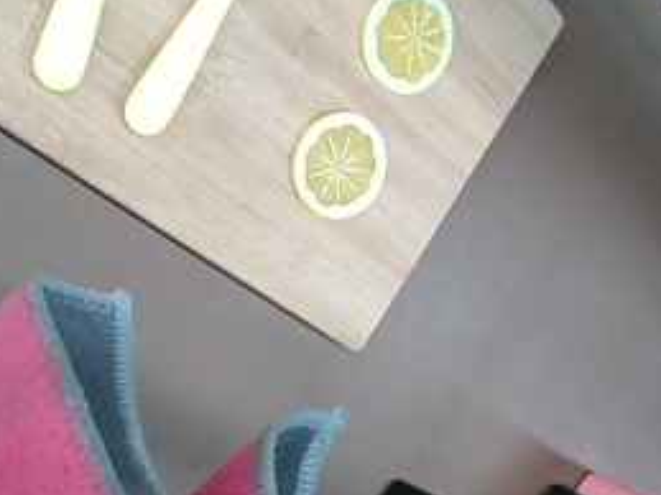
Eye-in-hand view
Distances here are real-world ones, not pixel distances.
spatial distance the point at (294, 458) to the point at (478, 412)	19.0 in
camera-to-point at (659, 465) distance	31.6 in
sensor-to-point at (386, 404) distance	24.7 in
the point at (532, 230) camera depth	25.8 in
